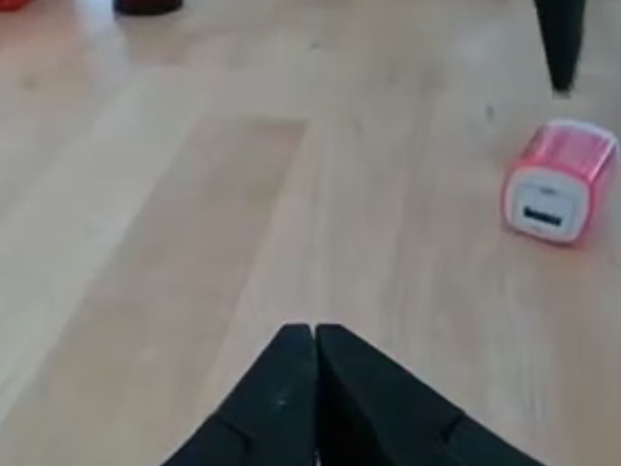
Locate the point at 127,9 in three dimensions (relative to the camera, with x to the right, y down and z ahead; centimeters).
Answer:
(-11.5, -13.9, 43.8)

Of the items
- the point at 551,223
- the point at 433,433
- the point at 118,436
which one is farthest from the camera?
the point at 551,223

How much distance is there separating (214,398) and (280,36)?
27.2 centimetres

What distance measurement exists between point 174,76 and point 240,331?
195mm

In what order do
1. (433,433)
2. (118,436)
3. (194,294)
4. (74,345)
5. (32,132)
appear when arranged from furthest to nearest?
(32,132)
(194,294)
(74,345)
(118,436)
(433,433)

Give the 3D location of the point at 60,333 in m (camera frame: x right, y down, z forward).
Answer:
(-0.074, 0.030, 0.207)

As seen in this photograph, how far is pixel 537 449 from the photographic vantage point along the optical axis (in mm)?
182

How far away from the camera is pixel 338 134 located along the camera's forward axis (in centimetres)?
31.5

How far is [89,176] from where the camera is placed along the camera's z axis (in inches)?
11.06

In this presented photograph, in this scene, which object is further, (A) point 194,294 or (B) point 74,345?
(A) point 194,294

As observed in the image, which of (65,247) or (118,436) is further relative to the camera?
(65,247)

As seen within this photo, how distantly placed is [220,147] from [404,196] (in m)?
0.082

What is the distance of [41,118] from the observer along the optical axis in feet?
1.053

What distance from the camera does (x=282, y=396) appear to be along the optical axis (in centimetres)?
8.0

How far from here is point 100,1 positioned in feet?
1.519

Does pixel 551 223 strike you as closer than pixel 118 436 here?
No

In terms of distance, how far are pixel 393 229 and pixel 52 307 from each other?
118 millimetres

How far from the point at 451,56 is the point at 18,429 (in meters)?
0.299

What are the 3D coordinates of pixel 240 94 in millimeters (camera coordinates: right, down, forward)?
(-35, -67, 348)

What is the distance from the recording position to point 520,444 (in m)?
0.183

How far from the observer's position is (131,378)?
194mm

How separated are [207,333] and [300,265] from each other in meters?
0.044

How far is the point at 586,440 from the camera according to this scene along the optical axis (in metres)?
0.184
